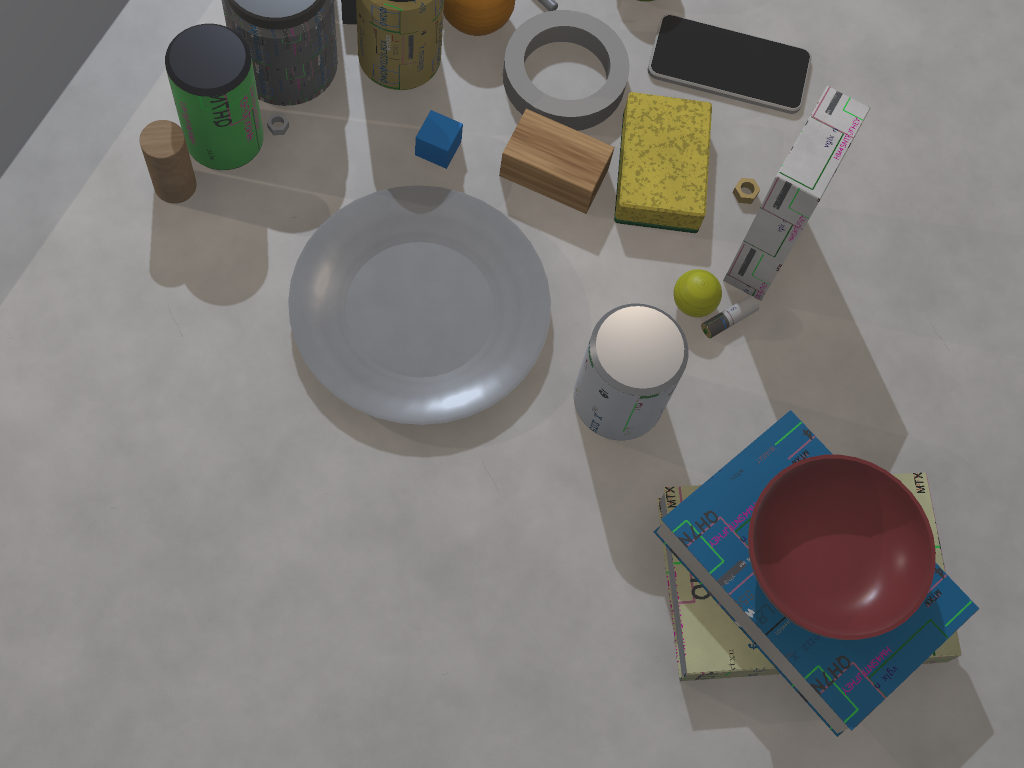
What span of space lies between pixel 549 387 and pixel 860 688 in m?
0.34

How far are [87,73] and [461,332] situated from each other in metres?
0.40

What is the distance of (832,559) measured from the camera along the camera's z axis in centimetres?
104.3

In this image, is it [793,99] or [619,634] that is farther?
[793,99]

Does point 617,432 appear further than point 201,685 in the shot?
Yes

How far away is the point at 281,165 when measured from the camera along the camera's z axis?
120.3 cm

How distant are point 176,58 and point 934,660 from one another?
741 millimetres

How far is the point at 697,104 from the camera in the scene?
3.999 feet

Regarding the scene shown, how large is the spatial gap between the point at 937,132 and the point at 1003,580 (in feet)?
1.34

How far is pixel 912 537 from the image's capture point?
1.03 meters

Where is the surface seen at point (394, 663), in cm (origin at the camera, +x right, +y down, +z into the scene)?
(-8.8, 20.9, 106.0)

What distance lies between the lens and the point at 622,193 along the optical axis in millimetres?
1182

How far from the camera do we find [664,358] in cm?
104.7

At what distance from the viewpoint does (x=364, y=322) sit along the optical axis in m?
1.15

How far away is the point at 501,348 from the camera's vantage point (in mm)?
1148

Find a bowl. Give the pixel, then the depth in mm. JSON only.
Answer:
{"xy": [841, 547], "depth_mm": 1047}

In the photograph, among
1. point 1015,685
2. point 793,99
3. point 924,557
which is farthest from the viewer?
point 793,99

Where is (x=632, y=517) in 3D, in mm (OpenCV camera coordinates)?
(95, 105, 1116)
